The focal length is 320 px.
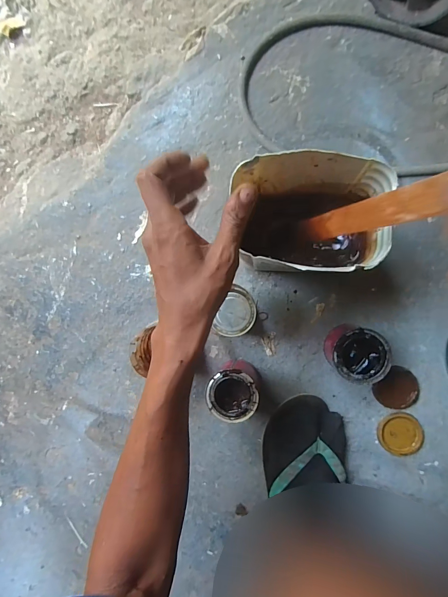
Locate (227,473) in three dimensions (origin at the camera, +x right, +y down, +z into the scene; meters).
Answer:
(0.006, 0.282, 0.514)

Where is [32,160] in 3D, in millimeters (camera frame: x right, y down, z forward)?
(-405, -292, 675)

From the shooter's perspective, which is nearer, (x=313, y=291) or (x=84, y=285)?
(x=313, y=291)

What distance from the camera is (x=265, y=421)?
505 millimetres

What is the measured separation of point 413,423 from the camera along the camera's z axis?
18.62 inches

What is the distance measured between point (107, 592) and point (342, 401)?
14.65 inches

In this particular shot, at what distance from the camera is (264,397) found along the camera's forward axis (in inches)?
19.98

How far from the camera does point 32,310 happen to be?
572 millimetres

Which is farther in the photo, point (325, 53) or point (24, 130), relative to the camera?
point (24, 130)

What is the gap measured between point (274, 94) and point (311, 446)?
21.21 inches

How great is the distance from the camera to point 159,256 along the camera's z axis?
264 millimetres

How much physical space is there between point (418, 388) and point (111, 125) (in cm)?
71.8

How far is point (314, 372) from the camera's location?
0.498 metres

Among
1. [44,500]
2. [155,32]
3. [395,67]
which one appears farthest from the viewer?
[155,32]

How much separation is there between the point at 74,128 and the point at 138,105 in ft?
0.601

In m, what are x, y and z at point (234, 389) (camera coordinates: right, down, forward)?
(0.017, 0.145, 0.506)

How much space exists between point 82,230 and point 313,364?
45.1cm

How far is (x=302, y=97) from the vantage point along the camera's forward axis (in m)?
0.497

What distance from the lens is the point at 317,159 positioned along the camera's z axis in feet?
1.113

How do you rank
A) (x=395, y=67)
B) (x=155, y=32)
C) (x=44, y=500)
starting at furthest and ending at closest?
(x=155, y=32)
(x=44, y=500)
(x=395, y=67)

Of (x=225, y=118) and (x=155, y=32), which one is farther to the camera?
(x=155, y=32)

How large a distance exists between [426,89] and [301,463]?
1.884 ft

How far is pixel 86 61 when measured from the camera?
26.39 inches
